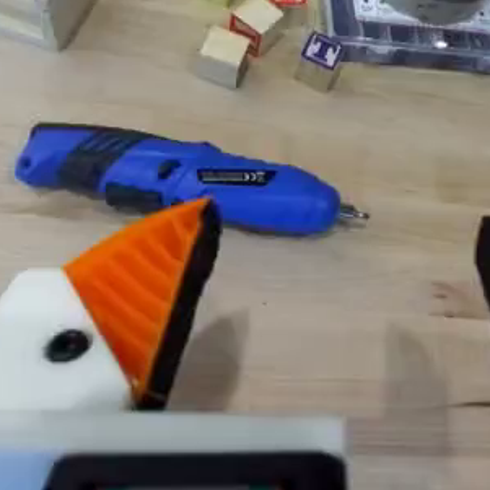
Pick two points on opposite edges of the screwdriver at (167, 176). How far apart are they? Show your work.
Actual span ≈ 22.3 cm
Edges: (22, 151), (359, 210)
Span in pixels = √((359 − 22)² + (210 − 151)²) = 342 px
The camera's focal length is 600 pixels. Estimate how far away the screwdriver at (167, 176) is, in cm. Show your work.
Distance = focal length × actual span ÷ span in pixels = 600 × 22.3 ÷ 342 = 39.1 cm
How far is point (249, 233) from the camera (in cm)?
41.4
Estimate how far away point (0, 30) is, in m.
0.426
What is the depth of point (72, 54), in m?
0.436
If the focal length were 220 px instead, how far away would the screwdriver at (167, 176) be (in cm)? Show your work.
Distance = focal length × actual span ÷ span in pixels = 220 × 22.3 ÷ 342 = 14.3 cm
